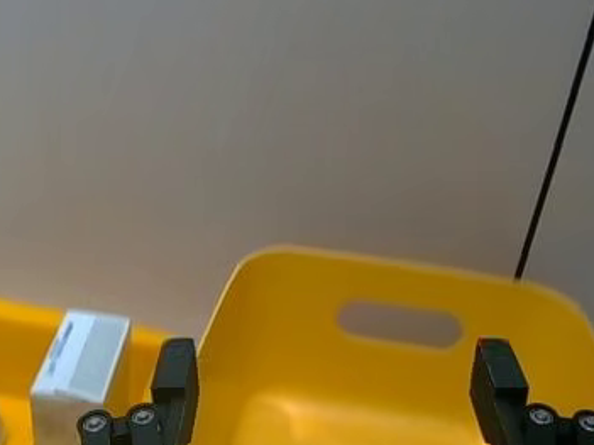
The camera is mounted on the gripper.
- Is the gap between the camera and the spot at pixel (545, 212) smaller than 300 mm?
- no
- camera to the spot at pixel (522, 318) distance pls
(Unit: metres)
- around 0.401 m
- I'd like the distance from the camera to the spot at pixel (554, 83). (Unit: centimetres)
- around 35.8 cm
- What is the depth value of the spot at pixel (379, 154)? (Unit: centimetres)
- around 39.4 cm
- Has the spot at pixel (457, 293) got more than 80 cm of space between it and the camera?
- no
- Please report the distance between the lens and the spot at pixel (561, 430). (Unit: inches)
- around 5.7 in
